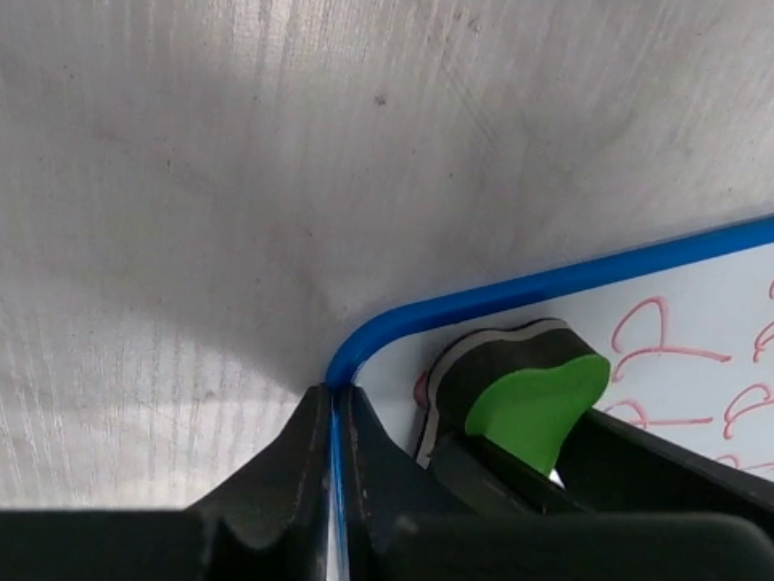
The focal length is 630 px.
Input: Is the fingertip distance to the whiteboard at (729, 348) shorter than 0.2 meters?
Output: Yes
